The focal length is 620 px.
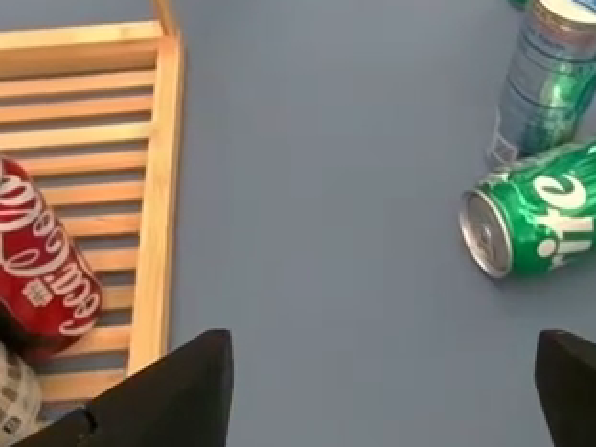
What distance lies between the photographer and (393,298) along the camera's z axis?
378 mm

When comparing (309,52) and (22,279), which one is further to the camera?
(309,52)

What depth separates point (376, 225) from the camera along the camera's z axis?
0.41 metres

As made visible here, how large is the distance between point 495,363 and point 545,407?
0.26 m

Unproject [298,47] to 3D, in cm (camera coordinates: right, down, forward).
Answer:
(0.1, -14.5, 51.7)

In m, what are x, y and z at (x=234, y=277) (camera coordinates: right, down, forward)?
(-0.039, 0.034, 0.393)

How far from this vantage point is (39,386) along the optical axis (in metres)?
0.35

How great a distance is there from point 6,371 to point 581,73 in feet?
1.11

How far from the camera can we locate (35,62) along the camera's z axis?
0.50 metres

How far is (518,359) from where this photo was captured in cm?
34.9

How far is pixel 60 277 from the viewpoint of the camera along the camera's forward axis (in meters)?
0.33

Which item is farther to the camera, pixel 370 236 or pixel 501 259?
pixel 370 236

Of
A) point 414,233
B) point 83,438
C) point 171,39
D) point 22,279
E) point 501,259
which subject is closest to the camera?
point 83,438

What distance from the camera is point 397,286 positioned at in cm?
38.2

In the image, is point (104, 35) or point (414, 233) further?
point (104, 35)

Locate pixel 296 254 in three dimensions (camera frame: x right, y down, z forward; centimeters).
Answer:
(-0.1, 2.0, 40.1)

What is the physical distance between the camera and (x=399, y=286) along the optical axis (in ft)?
1.25

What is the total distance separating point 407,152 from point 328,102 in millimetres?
76

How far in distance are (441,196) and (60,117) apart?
0.29 m

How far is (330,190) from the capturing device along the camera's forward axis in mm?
429

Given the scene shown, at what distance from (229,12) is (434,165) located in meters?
0.24

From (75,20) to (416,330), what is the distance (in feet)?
1.32

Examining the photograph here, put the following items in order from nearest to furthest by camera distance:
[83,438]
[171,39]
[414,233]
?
[83,438] < [414,233] < [171,39]
